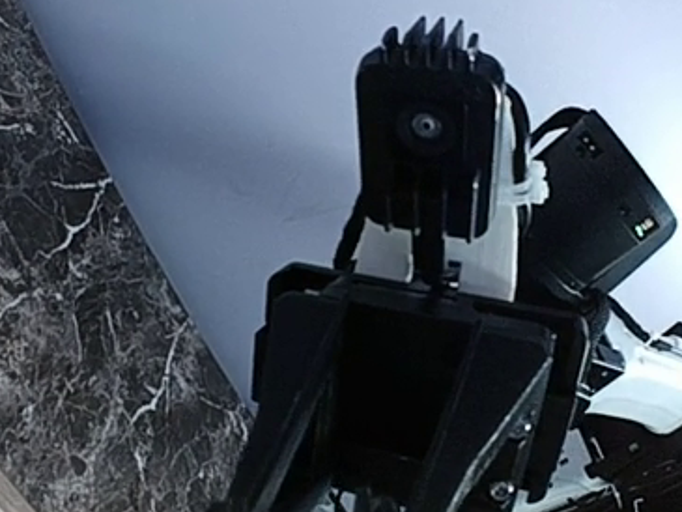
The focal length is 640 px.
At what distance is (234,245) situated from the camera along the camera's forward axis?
2.443 ft

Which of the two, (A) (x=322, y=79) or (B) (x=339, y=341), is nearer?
(B) (x=339, y=341)

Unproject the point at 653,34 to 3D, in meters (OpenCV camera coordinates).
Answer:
(0.361, -0.241, 0.643)

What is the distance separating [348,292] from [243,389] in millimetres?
632

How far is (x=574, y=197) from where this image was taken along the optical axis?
0.770 ft

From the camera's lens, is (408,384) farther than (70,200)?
No

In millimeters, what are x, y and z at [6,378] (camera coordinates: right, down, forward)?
(-222, 87, 387)

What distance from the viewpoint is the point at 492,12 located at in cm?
64.9

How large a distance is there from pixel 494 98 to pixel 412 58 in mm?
21

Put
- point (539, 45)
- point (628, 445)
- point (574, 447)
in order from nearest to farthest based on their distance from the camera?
1. point (628, 445)
2. point (574, 447)
3. point (539, 45)

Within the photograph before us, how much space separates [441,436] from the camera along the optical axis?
14.6 cm

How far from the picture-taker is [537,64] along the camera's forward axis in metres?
0.66

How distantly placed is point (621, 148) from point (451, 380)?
0.12 m

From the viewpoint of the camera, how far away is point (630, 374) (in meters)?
0.34

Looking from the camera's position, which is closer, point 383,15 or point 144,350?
point 144,350

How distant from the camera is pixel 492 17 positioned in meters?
0.65

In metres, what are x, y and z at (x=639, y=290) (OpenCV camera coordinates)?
(0.367, 0.049, 0.733)

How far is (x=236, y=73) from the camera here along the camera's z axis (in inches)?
26.93

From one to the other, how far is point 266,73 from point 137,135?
168 mm

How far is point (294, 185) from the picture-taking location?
721 mm

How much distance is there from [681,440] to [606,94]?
15.77 inches

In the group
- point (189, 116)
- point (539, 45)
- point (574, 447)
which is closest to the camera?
point (574, 447)

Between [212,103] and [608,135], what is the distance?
1.773ft
